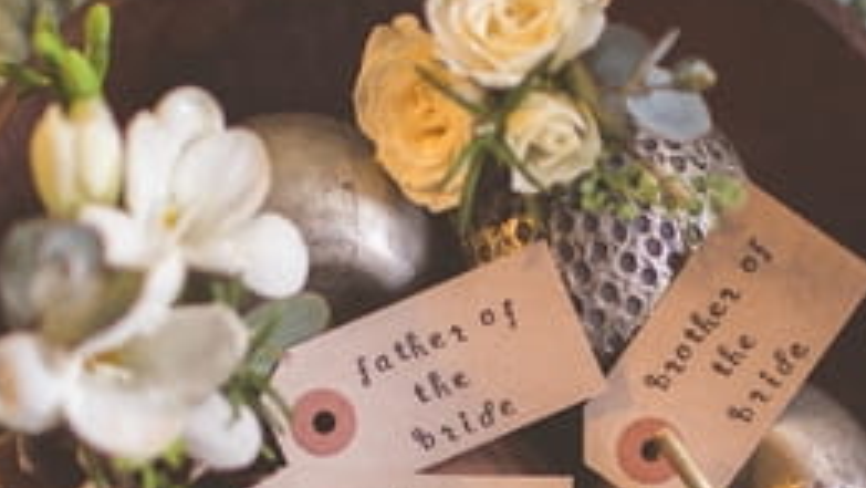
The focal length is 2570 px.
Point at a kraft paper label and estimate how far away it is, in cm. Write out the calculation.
Pixel: (439, 370)
Edge pixels: (287, 426), (575, 320)
Span in pixels = sqrt((575 - 287)^2 + (426 - 320)^2) = 307 px
Physical span: about 6.7 cm
Depth = focal length * physical span / span in pixels = 2570 * 6.7 / 307 = 56.1 cm
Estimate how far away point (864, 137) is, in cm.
59.2
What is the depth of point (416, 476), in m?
0.56
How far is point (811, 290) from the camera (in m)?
0.58
